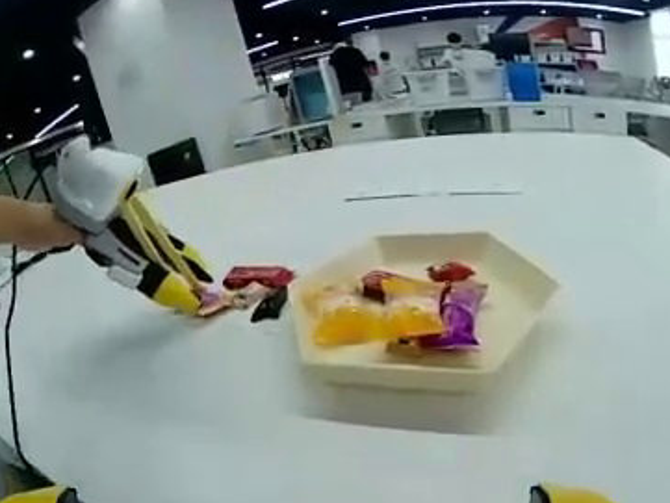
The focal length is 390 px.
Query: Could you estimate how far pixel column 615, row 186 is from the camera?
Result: 0.519 meters
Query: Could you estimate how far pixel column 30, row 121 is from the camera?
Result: 4.004 meters
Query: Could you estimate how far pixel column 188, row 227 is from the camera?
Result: 0.757 meters
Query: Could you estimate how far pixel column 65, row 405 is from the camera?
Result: 0.285 meters
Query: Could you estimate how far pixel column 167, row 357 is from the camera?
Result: 0.330 meters
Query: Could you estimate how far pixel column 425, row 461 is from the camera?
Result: 0.184 meters
